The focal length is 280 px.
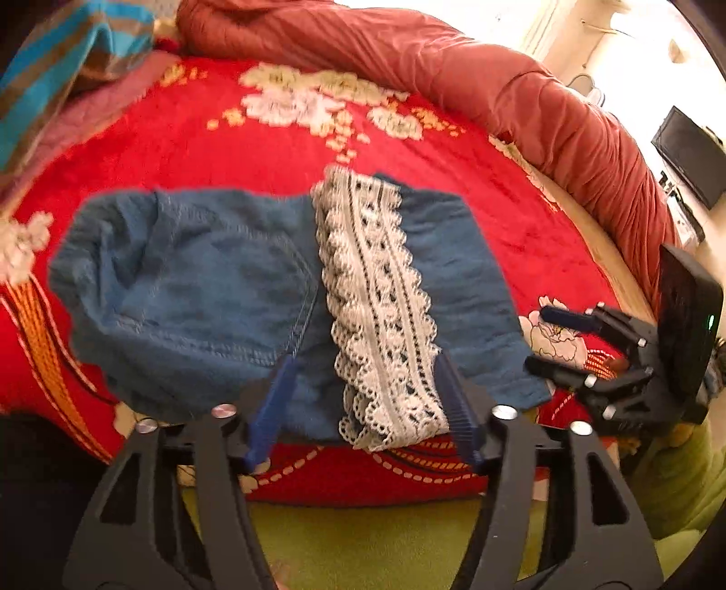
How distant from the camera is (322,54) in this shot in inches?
18.44

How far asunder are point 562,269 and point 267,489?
42.3 cm

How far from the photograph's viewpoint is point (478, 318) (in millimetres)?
203

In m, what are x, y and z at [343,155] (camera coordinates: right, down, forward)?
(-0.023, -0.159, 0.302)

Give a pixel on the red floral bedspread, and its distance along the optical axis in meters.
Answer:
[282, 150], 0.276 meters

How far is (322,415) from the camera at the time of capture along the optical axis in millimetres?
134

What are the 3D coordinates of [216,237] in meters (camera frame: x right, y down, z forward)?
(-0.097, -0.036, 0.166)

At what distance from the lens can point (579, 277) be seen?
12.68 inches

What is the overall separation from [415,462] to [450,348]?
8.0 cm

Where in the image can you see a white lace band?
[377, 291]

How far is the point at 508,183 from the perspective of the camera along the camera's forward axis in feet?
1.407

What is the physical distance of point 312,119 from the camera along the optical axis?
339mm

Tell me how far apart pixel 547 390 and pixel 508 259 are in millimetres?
163

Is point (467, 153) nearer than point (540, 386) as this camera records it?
No

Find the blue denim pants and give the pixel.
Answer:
(204, 291)

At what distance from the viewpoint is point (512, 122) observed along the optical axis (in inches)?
21.80

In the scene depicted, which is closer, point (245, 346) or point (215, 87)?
point (245, 346)

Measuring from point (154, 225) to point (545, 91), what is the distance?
2.802 feet

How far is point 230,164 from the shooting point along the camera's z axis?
242 millimetres
